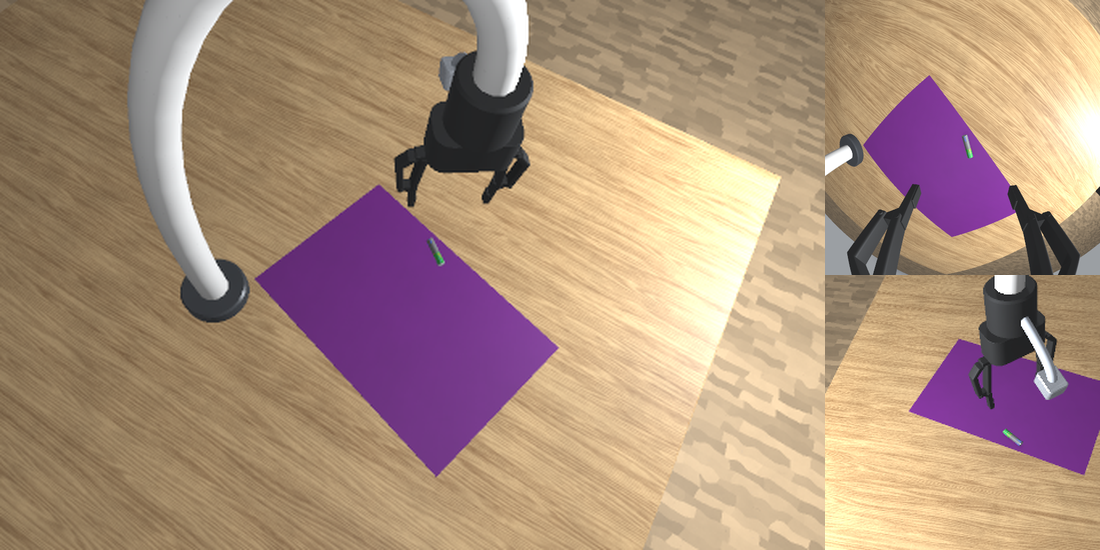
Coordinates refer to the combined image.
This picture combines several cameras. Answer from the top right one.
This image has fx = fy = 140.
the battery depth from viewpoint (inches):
10
